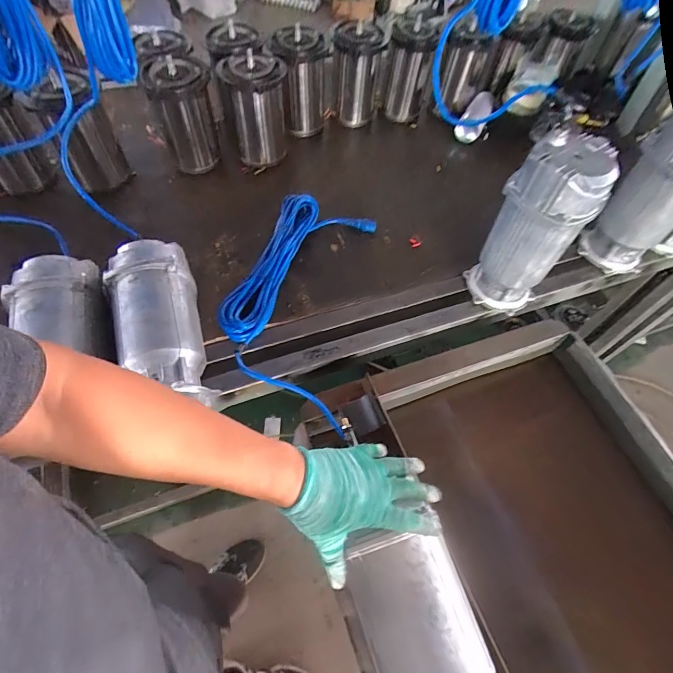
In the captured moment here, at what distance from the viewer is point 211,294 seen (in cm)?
79.0

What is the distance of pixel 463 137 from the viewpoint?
3.535 feet

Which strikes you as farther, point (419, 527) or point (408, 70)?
point (408, 70)

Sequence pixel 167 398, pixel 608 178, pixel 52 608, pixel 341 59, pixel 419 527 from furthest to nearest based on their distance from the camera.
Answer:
pixel 341 59
pixel 608 178
pixel 419 527
pixel 167 398
pixel 52 608

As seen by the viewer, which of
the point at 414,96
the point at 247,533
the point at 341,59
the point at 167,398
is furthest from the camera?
the point at 247,533

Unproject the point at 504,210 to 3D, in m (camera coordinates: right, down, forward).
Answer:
(0.272, -0.205, 0.648)

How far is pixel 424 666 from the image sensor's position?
1.330ft

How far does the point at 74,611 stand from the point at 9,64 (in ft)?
2.289

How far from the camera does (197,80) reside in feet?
2.711

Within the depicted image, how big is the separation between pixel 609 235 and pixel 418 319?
0.425 metres

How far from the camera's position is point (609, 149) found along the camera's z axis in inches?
23.02

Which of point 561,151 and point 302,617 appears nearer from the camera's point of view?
point 561,151

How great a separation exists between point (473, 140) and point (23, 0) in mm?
978

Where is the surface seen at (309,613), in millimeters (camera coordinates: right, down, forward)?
(-79, 816, 1174)

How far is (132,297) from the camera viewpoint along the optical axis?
604mm

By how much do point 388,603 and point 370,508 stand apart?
4.26 inches

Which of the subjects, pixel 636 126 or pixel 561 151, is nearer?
pixel 561 151

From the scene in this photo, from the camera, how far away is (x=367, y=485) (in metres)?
0.443

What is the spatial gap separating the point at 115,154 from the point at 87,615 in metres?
0.959

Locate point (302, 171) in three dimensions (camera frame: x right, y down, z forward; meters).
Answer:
(-0.084, -0.415, 1.003)

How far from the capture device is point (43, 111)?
0.762m

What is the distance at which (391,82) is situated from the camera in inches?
42.32

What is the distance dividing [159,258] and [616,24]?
1.416 metres
